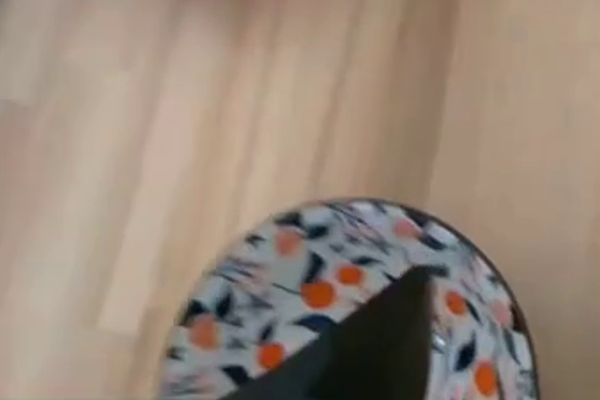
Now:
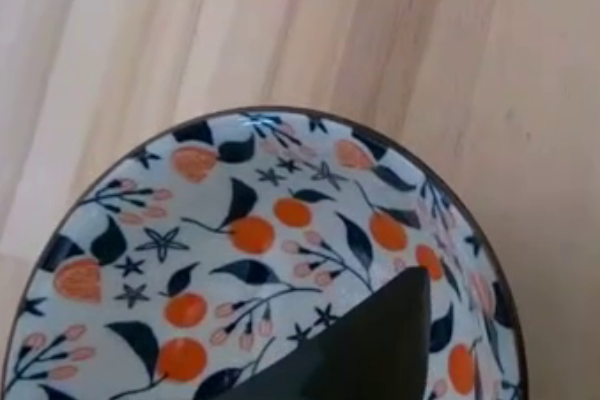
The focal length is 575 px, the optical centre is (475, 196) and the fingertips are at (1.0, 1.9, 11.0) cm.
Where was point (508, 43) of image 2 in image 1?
[497, 142]
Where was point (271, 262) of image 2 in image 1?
[331, 314]
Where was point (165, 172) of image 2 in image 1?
[267, 250]
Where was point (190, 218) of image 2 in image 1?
[277, 284]
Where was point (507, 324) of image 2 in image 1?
[520, 331]
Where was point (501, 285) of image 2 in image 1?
[515, 306]
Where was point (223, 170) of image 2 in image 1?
[305, 247]
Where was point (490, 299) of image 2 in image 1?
[507, 317]
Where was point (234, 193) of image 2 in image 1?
[310, 263]
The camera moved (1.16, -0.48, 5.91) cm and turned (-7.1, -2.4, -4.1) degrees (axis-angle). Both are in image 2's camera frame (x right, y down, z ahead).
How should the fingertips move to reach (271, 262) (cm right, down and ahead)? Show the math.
In image 1: (331, 314)
Lens distortion: small
With the camera's turn undone = (331, 314) rotated by (7.1, 2.4, 4.1) degrees = (353, 231)
Disparity in x = 353 - 271 = 82 px
Pixels from centre = 353 - 475 = -122 px
Depth = (focal length · move right - pixels from centre · move ahead) / disparity = (575 · 1.16 - (-122) · 5.91) / 82 = (667 - (-721.02)) / 82 = 1388.02 / 82 = 16.9 cm
Right of the camera = (x - centre x) · depth / focal length = (271 - 475) · 16.9 / 575 = -6.0 cm
Down from the camera = (y - centre y) · depth / focal length = (262 - 196) · 16.9 / 575 = 1.9 cm
Offset = (right, down, depth) - fingertips = (-6.0, 1.9, 16.9) - (1.0, 1.9, 11.0) = (-7.0, 0.0, 5.9) cm
Would closing now pinch that exact spot? no
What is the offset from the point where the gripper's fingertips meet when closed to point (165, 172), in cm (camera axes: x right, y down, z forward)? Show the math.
In image 1: (267, 250)
Lens distortion: small
With the camera's turn undone = (267, 250) rotated by (7.1, 2.4, 4.1) degrees = (294, 164)
Disparity in x = 294 - 165 = 129 px
Pixels from centre = 294 - 475 = -181 px
Depth = (focal length · move right - pixels from centre · move ahead) / disparity = (575 · 1.16 - (-181) · 5.91) / 129 = (667 - (-1069.71)) / 129 = 1736.71 / 129 = 13.5 cm
Right of the camera = (x - centre x) · depth / focal length = (165 - 475) · 13.5 / 575 = -7.3 cm
Down from the camera = (y - centre y) · depth / focal length = (172 - 196) · 13.5 / 575 = -0.6 cm
Offset = (right, down, depth) - fingertips = (-7.3, -0.6, 13.5) - (1.0, 1.9, 11.0) = (-8.3, -2.5, 2.5) cm
Would closing now pinch that exact spot? no
